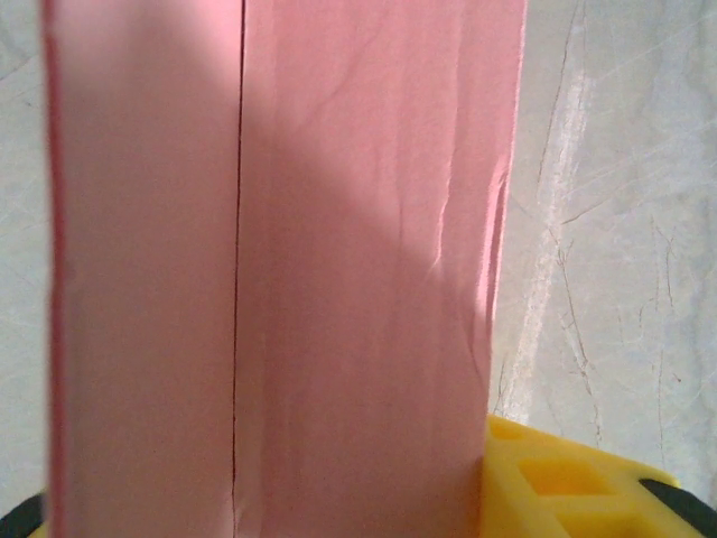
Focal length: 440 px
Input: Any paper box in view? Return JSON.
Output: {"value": true}
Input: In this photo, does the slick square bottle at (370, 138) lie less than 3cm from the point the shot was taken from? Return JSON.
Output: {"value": null}
